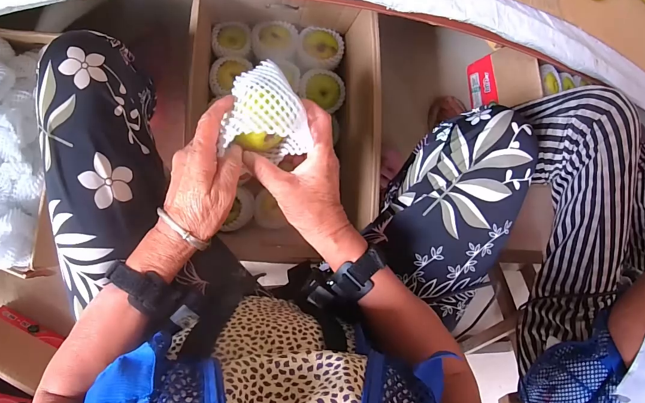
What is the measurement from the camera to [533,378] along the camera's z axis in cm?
48.6

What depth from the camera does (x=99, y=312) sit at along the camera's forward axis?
0.263 meters

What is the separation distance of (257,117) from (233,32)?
382mm

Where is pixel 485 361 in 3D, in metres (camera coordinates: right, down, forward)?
(0.555, 0.514, 1.043)

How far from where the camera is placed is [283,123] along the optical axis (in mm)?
312

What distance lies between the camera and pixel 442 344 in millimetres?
335

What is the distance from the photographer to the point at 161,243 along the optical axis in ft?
0.949

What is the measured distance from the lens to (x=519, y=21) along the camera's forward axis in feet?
1.193

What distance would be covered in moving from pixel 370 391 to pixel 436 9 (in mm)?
369

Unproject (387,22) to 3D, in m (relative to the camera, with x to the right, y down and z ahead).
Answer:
(0.169, -0.422, 0.797)

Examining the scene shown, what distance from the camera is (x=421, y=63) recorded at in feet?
2.643

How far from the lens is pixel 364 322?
0.358m

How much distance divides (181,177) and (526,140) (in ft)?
1.149

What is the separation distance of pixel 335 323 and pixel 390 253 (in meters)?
0.095

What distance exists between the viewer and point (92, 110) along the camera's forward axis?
0.253m

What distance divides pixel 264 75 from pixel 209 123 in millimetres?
81

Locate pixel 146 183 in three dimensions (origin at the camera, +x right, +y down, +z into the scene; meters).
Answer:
(-0.162, -0.017, 0.314)
